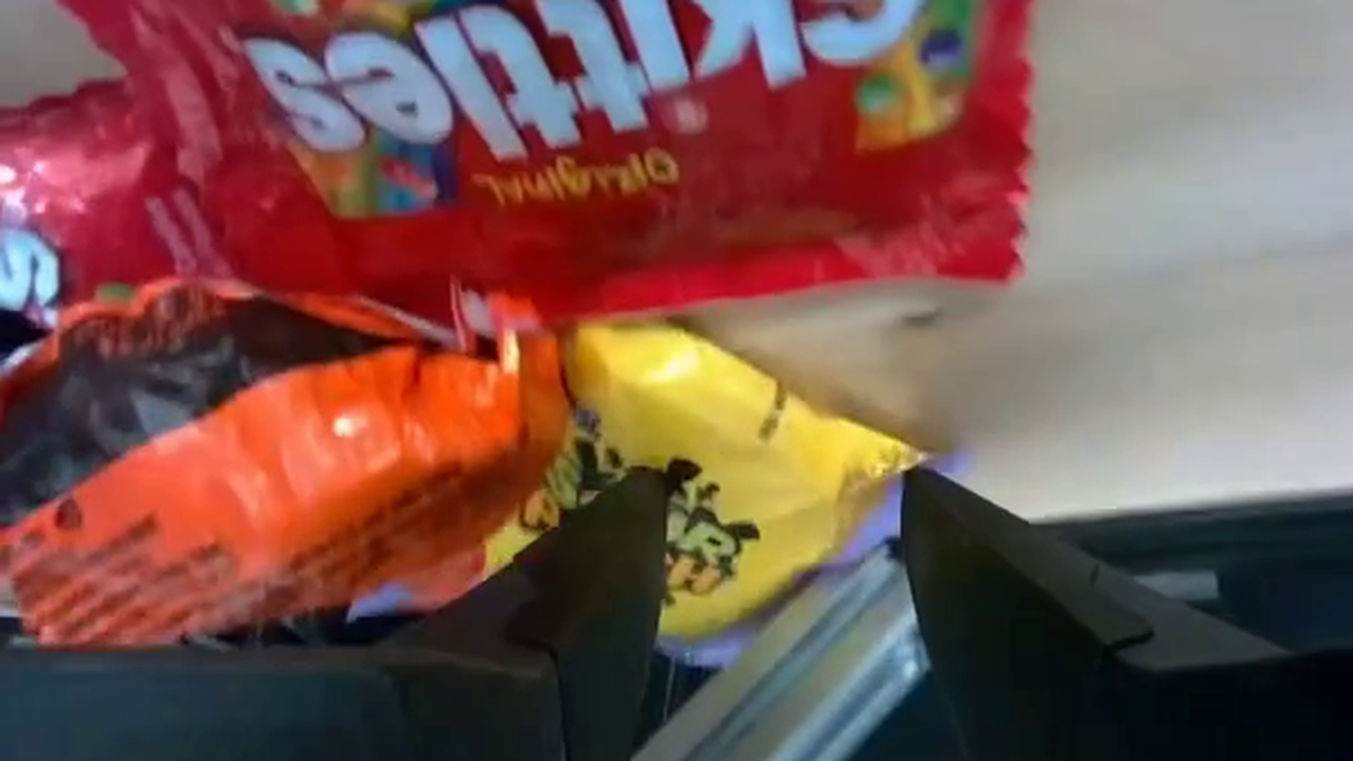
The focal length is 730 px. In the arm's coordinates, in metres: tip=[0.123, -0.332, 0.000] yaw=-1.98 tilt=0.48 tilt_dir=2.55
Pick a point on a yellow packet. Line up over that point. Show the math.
Yellow packet: pixel (701, 476)
Where the gripper would land: (792, 500)
Offset right in the image ~ -0.014 m
Offset up in the image ~ 0.005 m
Image right, in the arm's axes = (cos(yaw), sin(yaw)) = (cos(-1.98), sin(-1.98)) = (-0.398, -0.917)
Image up, in the arm's axes = (-sin(yaw), cos(yaw)) = (0.917, -0.398)
Move = offset right * image right + offset up * image up = -0.014 * (-0.398, -0.917) + 0.005 * (0.917, -0.398) = (0.010, 0.011) m
New position = tip + move = (0.123, -0.332) + (0.010, 0.011) = (0.133, -0.321) m
Length of the move = sqrt(0.010**2 + 0.011**2) = 0.015 m
Lined up before moving (within 0.02 m)? 0.015 < 0.02, so yes
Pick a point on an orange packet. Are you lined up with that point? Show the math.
Orange packet: pixel (273, 476)
Where the gripper would land: (792, 500)
Offset right in the image ~ -0.051 m
Offset up in the image ~ 0.035 m
Image right, in the arm's axes = (cos(yaw), sin(yaw)) = (cos(-1.98), sin(-1.98)) = (-0.398, -0.917)
Image up, in the arm's axes = (-sin(yaw), cos(yaw)) = (0.917, -0.398)
Move = offset right * image right + offset up * image up = -0.051 * (-0.398, -0.917) + 0.035 * (0.917, -0.398) = (0.052, 0.033) m
New position = tip + move = (0.123, -0.332) + (0.052, 0.033) = (0.175, -0.299) m
Length of the move = sqrt(0.052**2 + 0.033**2) = 0.062 m
Lined up (within 0.02 m)? 0.062 >= 0.02, so no
